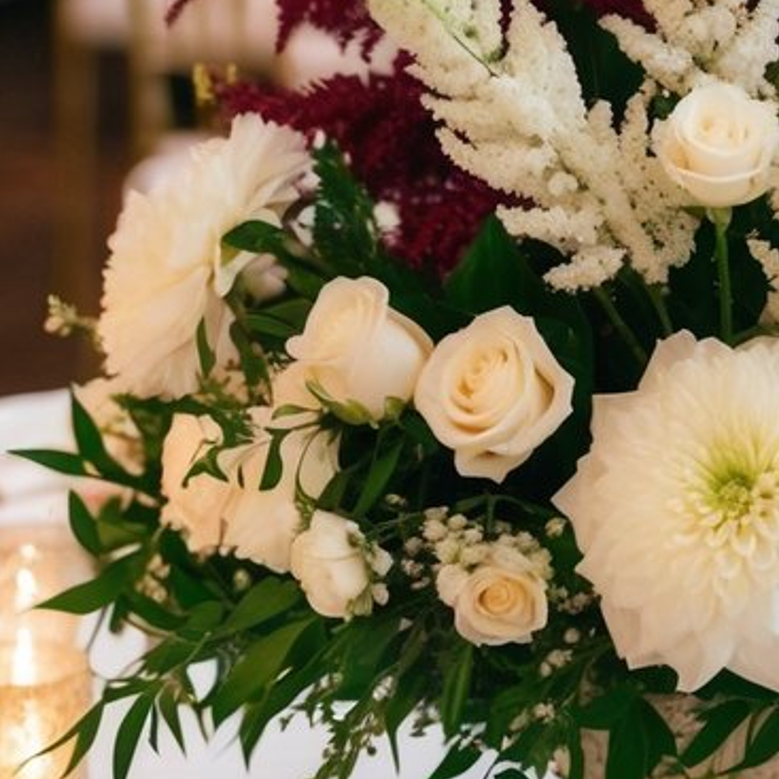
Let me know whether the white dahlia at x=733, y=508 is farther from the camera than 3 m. No
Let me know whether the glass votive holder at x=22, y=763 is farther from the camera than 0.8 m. Yes
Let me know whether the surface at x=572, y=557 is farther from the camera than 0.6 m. Yes
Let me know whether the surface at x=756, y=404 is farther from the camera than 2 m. No
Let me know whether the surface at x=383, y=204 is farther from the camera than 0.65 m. Yes
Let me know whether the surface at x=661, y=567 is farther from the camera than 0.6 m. Yes
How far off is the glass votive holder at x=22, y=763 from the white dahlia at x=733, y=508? 0.33 m
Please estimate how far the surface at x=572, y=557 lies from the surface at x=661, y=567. 0.06 m
